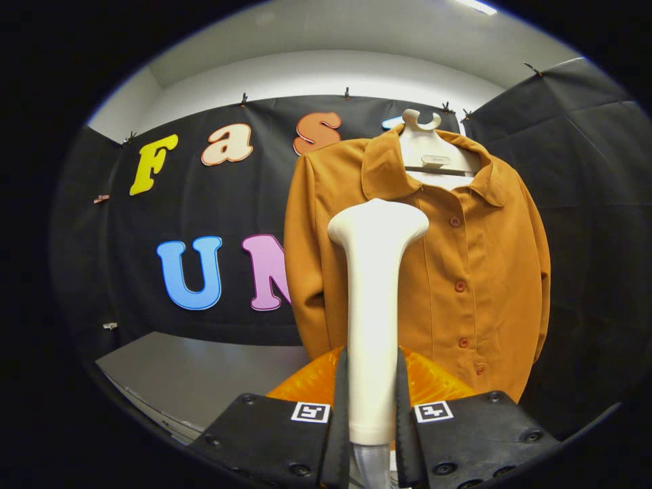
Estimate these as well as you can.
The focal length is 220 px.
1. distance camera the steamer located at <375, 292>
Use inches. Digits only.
5.1
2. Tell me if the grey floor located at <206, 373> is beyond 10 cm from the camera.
Yes
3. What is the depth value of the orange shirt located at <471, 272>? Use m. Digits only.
0.261
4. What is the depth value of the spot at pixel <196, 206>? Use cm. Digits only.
79.5
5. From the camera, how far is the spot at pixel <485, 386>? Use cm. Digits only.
22.7
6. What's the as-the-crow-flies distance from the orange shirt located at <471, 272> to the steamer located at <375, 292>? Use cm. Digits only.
21.7
